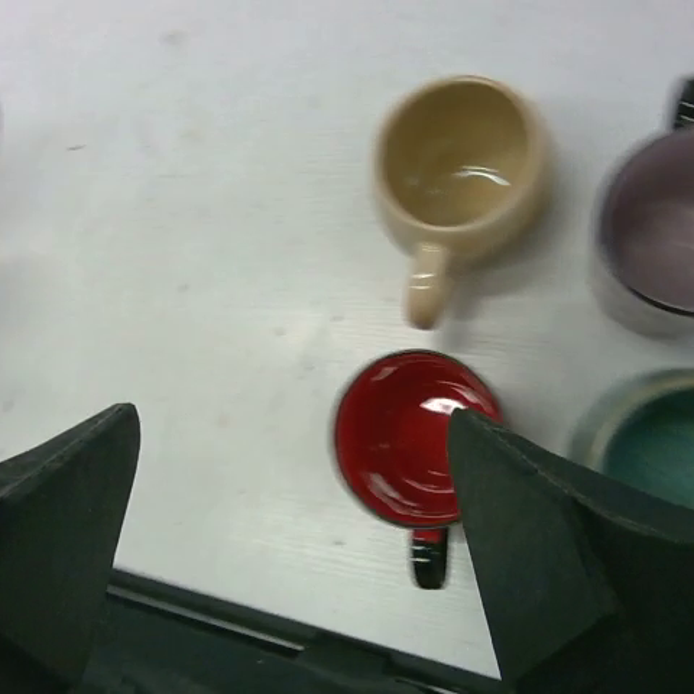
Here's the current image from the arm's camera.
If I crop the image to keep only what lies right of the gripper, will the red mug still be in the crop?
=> yes
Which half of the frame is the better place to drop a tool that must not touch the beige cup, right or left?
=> left
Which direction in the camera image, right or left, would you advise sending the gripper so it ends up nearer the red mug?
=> right
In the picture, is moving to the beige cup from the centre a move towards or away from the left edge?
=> away from
